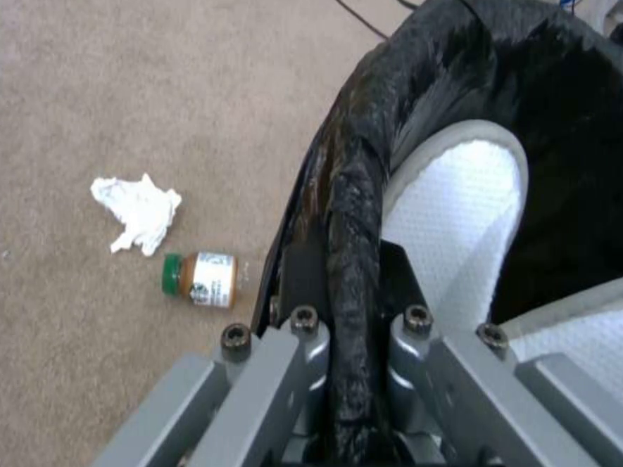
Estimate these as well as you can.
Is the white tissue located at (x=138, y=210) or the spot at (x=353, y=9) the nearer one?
The white tissue located at (x=138, y=210), it seems.
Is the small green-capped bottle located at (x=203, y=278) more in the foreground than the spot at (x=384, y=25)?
yes
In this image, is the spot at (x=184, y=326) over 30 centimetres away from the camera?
yes
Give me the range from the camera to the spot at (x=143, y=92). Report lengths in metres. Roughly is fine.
Estimated at 0.62 metres.
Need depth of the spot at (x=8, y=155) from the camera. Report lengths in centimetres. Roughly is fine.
I'd say 49 centimetres.
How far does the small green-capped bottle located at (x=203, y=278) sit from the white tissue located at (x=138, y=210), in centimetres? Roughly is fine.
Somewhere around 13 centimetres.
